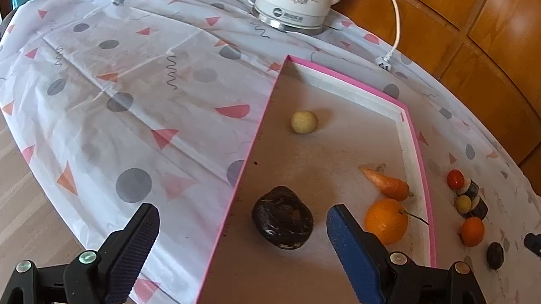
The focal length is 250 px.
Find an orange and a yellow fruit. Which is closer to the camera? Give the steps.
Orange: pixel (386, 220), depth ≈ 17.1 cm
Yellow fruit: pixel (303, 121), depth ≈ 24.1 cm
Compare the depths: 17.1 < 24.1
Answer: orange
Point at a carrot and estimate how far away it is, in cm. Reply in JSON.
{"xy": [395, 189], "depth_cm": 21.1}
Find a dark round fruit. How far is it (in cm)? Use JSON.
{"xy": [283, 220], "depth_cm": 15.7}
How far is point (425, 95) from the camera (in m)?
0.404
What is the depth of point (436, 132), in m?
0.338
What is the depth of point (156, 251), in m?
0.164
